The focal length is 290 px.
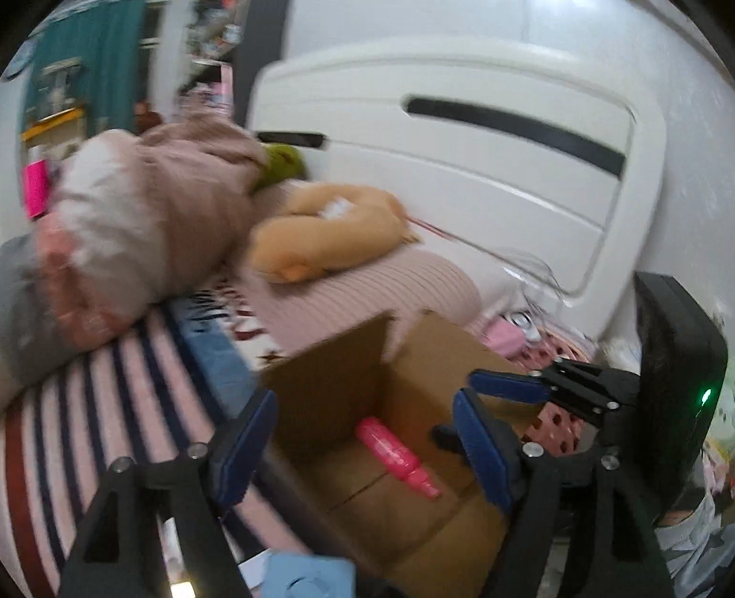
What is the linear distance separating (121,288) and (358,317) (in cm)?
40.0

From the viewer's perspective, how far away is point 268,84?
3.111 feet

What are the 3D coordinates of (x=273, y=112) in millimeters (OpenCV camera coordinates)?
(-381, -767, 970)

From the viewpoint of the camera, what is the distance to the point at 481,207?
573 millimetres

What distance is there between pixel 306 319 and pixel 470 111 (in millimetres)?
549

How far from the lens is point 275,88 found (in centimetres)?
92.7

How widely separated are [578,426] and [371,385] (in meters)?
0.35

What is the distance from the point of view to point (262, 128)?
3.424 feet

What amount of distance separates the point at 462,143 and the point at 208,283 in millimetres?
633

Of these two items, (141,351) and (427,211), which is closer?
(141,351)

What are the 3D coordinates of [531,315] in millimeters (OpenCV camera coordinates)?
(324, 29, 512)

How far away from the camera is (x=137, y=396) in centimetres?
31.6

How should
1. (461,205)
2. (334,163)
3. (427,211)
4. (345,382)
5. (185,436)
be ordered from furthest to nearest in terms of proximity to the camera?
(334,163) → (427,211) → (461,205) → (185,436) → (345,382)

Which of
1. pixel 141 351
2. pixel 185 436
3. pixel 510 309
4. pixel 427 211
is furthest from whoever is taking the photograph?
pixel 427 211

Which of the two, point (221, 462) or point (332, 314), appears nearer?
point (221, 462)

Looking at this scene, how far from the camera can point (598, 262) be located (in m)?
0.43

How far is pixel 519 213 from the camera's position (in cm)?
51.9

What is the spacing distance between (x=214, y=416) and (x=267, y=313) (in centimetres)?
20.0

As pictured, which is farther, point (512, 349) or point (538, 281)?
point (538, 281)

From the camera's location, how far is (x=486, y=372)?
18.3 centimetres

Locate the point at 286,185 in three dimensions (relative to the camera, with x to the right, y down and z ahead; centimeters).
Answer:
(-21.6, -30.5, 72.0)

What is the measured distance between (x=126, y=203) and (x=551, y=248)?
75.4 centimetres

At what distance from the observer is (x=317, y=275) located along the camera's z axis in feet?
1.51
